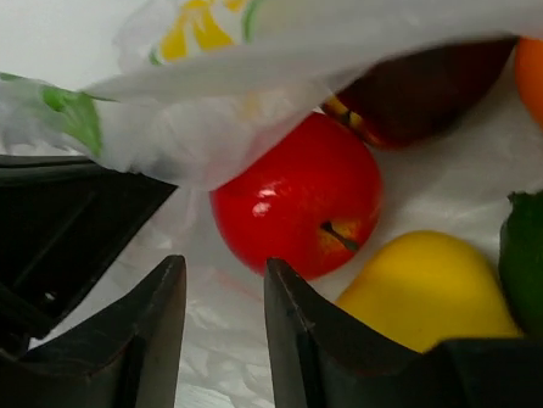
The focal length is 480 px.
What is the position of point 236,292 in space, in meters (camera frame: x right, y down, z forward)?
(-0.020, 0.052, 0.275)

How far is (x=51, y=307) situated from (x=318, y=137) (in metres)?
0.134

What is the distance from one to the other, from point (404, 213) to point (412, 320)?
7.1cm

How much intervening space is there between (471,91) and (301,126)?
7.1cm

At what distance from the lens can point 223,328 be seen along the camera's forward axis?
27.6cm

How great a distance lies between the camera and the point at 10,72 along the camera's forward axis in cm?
37.0

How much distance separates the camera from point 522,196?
205 millimetres

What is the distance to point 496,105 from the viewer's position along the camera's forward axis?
9.26 inches

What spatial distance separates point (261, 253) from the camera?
0.732ft

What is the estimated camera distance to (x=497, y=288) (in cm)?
20.0

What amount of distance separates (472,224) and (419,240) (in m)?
0.043

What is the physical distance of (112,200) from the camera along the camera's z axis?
0.620ft

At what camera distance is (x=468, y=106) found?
0.684ft

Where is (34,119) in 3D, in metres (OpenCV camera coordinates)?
(-0.098, -0.035, 0.187)

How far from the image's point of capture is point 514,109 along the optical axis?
0.763 feet

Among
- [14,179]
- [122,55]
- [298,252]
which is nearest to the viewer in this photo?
[14,179]

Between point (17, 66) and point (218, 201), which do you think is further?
point (17, 66)

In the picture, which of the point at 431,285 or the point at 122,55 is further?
the point at 122,55

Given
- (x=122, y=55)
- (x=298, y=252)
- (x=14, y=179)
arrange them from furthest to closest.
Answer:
(x=122, y=55)
(x=298, y=252)
(x=14, y=179)

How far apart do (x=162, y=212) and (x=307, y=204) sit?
0.117m

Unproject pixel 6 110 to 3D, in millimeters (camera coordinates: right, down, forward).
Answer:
(-113, -40, 191)

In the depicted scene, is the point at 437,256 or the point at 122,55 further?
the point at 122,55

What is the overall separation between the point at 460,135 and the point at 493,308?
88 mm
